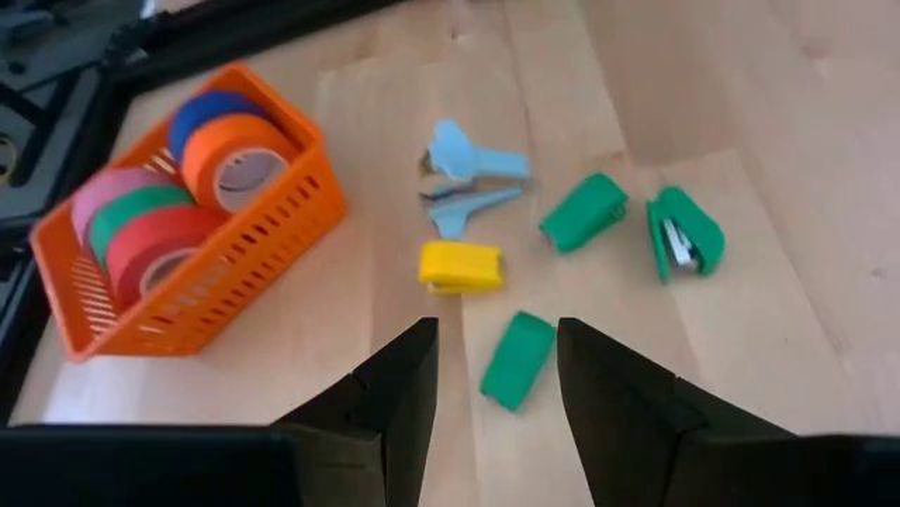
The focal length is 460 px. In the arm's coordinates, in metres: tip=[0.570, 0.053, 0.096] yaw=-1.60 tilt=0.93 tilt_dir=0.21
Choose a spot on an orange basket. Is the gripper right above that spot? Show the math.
Orange basket: at (267, 247)
Going straight down, the gripper lands at: (548, 417)
Offset right in the picture ≈ -0.133 m
Offset up in the picture ≈ 0.088 m
Picture right, in the arm's axes = (cos(yaw), sin(yaw)) = (cos(-1.60), sin(-1.60)) = (-0.029, -1.000)
Picture up, in the arm's axes = (-sin(yaw), cos(yaw)) = (1.000, -0.029)
Move = offset right × picture right + offset up × picture up = -0.133 × (-0.029, -1.000) + 0.088 × (1.000, -0.029) = (0.092, 0.130) m
New position = tip + move = (0.570, 0.053) + (0.092, 0.130) = (0.662, 0.183) m
Length of the move = √(0.092² + 0.130²) = 0.159 m
Lined up (within 0.02 m)? 0.159 ≥ 0.02, so no
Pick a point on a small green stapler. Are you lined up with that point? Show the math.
Small green stapler: at (518, 359)
Going straight down, the gripper lands at: (548, 417)
Offset right in the picture ≈ -0.008 m
Offset up in the picture ≈ 0.020 m
Picture right, in the arm's axes = (cos(yaw), sin(yaw)) = (cos(-1.60), sin(-1.60)) = (-0.029, -1.000)
Picture up, in the arm's axes = (-sin(yaw), cos(yaw)) = (1.000, -0.029)
Move = offset right × picture right + offset up × picture up = -0.008 × (-0.029, -1.000) + 0.020 × (1.000, -0.029) = (0.020, 0.007) m
New position = tip + move = (0.570, 0.053) + (0.020, 0.007) = (0.590, 0.060) m
Length of the move = √(0.020² + 0.007²) = 0.021 m
Lined up (within 0.02 m)? 0.021 ≥ 0.02, so no
